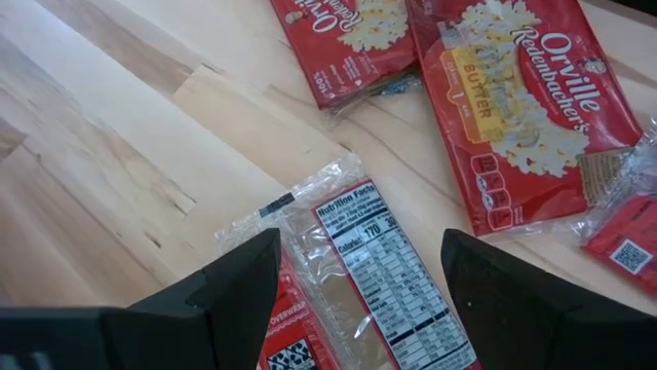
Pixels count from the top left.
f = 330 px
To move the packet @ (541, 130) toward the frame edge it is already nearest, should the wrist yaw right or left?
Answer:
left
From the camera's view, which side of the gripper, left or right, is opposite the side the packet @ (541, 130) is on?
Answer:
left
